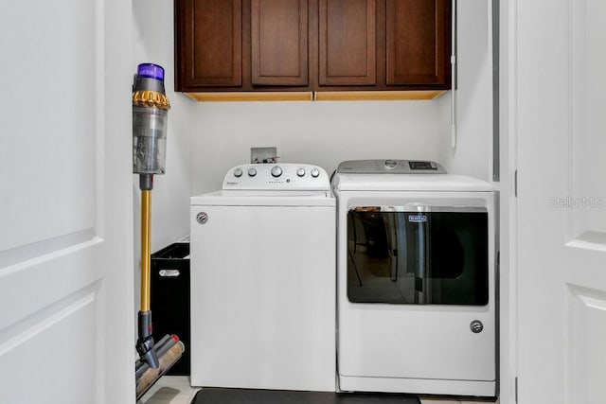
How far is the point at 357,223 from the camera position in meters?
1.55

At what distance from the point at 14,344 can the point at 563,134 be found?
1203mm

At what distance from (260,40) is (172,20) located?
0.51m

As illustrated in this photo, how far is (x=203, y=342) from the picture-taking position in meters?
1.58

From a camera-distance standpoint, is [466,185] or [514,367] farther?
[466,185]

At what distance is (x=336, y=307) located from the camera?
1612mm

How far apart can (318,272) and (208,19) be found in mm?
1563

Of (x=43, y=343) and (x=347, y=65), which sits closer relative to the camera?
(x=43, y=343)

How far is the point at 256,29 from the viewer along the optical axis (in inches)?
80.8

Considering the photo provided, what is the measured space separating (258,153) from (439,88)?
113 cm

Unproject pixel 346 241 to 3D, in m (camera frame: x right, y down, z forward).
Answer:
(0.19, 0.17, 1.56)

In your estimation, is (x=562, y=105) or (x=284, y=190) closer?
(x=562, y=105)

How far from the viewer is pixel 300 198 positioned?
1566 mm

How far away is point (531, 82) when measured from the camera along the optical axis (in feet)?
3.26

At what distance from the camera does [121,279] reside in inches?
35.8

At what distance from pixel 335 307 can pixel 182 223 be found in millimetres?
1112

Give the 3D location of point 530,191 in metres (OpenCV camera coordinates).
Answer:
(0.63, -0.03, 1.00)

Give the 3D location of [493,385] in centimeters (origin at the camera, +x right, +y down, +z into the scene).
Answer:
(80, 78, 153)

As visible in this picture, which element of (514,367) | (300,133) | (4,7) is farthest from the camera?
(300,133)

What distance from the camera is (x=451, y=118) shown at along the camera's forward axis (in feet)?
6.89

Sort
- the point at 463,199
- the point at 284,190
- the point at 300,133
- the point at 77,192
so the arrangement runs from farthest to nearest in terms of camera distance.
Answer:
the point at 300,133 → the point at 284,190 → the point at 463,199 → the point at 77,192

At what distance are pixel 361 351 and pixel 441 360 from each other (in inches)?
13.4

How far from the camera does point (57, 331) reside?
67 cm
